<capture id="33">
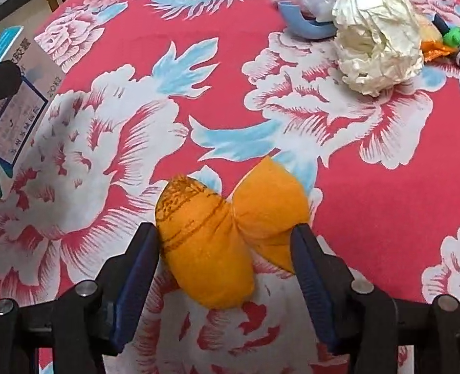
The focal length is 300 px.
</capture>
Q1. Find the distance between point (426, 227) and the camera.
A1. 121 mm

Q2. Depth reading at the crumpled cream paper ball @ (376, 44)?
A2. 123 mm

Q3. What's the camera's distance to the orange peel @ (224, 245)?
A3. 113 mm

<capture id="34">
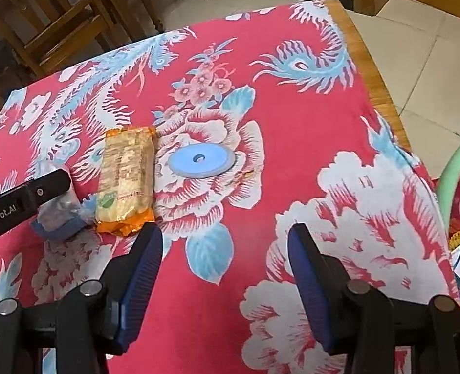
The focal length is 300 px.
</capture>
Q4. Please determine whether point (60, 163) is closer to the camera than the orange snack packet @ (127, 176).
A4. no

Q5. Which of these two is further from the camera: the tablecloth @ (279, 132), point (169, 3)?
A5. point (169, 3)

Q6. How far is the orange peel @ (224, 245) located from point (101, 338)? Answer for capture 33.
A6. 59 mm

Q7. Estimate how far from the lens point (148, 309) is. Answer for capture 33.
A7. 124 mm

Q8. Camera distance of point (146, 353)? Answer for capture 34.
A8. 161 mm

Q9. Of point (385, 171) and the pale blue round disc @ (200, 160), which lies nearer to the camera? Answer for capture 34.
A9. point (385, 171)

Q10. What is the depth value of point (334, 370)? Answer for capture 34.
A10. 129 mm

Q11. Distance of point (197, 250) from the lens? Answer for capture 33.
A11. 110 mm

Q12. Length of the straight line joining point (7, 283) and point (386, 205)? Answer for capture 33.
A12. 212 mm

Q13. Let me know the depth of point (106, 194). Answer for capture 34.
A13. 205 mm

